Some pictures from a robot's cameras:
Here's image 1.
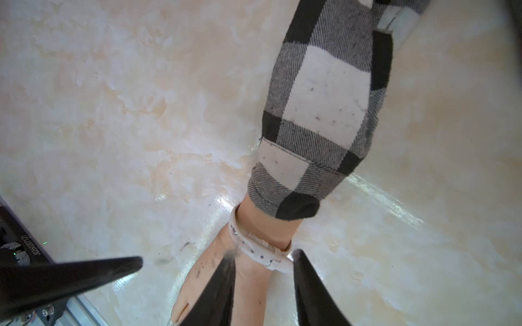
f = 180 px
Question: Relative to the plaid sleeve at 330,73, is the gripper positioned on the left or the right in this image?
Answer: left

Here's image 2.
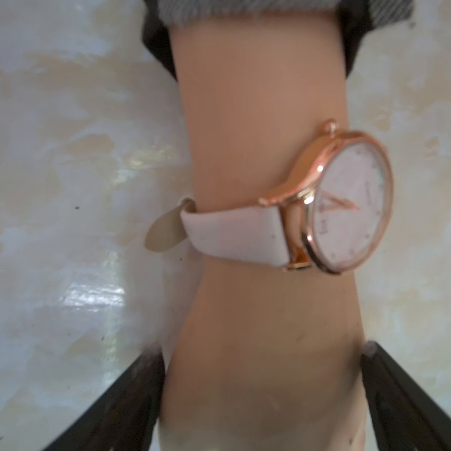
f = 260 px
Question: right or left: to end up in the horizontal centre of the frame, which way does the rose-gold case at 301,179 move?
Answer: left

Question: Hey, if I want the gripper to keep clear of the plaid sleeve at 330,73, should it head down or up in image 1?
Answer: down

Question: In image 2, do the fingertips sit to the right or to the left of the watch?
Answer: left

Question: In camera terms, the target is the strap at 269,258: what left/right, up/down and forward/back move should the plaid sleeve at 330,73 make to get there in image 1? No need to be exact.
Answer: left: 26 millimetres / down: 96 millimetres / forward: 35 millimetres

